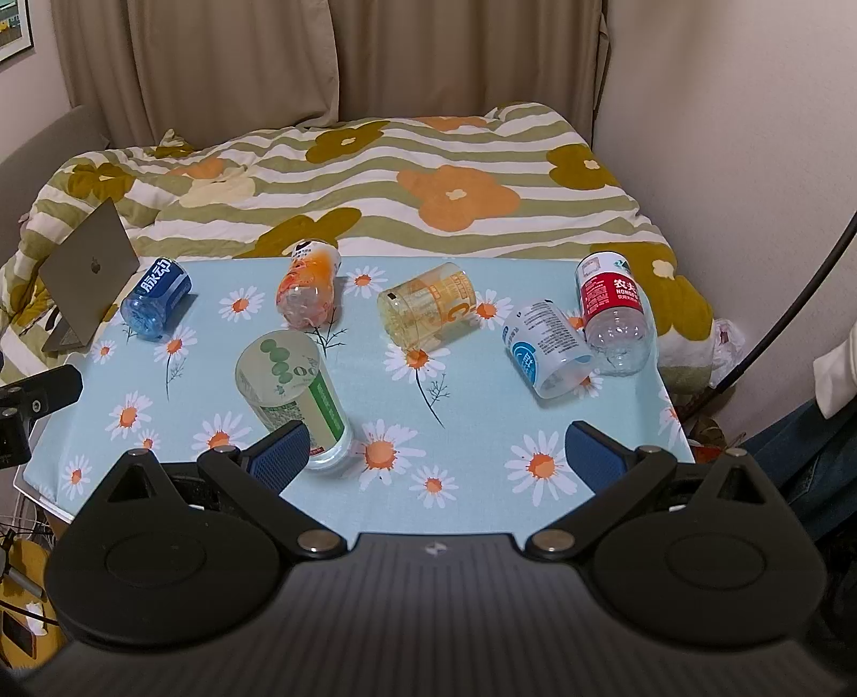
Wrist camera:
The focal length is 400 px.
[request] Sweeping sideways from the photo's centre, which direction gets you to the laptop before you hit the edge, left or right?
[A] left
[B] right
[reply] [A] left
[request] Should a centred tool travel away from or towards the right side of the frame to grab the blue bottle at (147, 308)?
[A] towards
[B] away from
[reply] [B] away from
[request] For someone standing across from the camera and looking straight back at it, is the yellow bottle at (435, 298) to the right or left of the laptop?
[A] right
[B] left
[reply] [B] left
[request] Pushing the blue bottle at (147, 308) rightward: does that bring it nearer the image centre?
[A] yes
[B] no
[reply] [A] yes
